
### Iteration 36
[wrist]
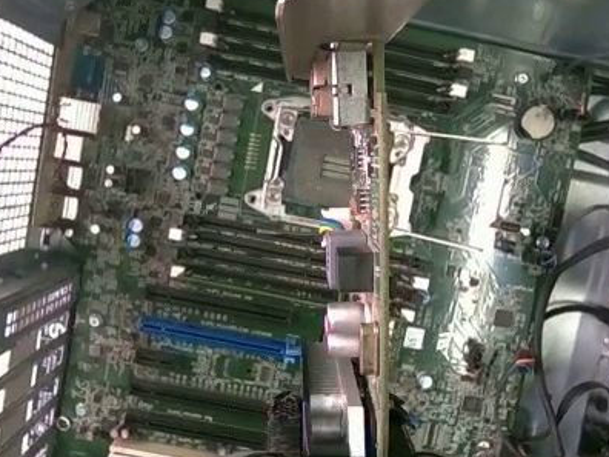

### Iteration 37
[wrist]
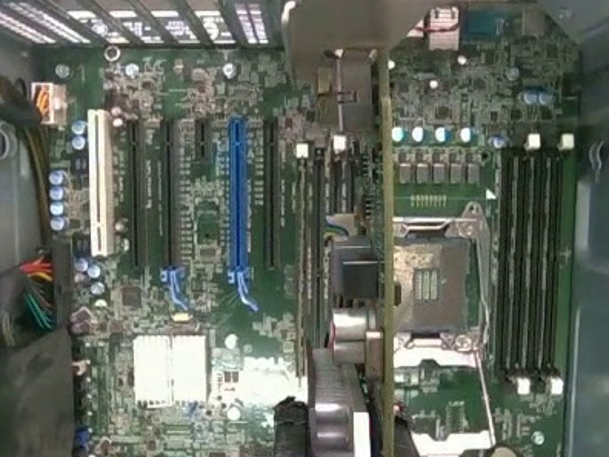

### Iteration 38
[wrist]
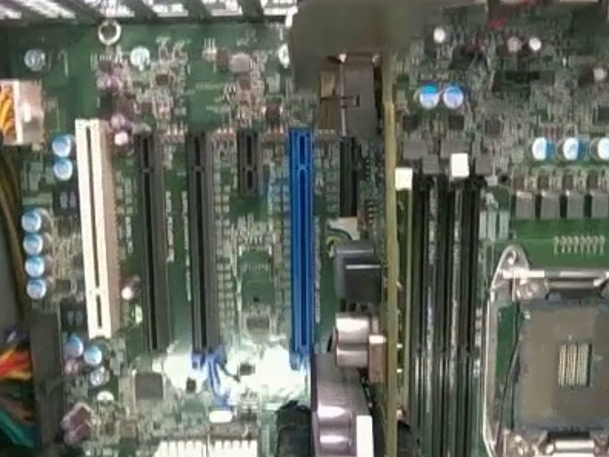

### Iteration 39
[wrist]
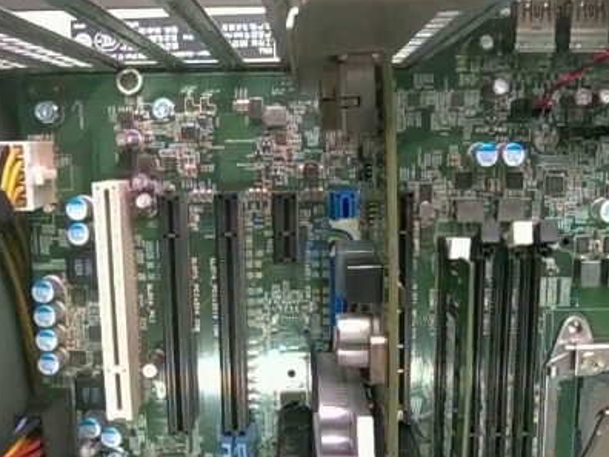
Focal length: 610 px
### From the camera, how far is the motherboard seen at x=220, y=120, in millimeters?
Depth: 216 mm.

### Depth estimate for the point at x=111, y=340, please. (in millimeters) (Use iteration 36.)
That's 377 mm.

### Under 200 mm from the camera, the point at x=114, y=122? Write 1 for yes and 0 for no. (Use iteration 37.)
0

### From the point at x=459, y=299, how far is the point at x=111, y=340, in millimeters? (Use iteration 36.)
Roughly 218 mm.

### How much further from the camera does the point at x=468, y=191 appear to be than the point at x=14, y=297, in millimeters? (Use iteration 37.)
The point at x=468, y=191 sits 56 mm further back.

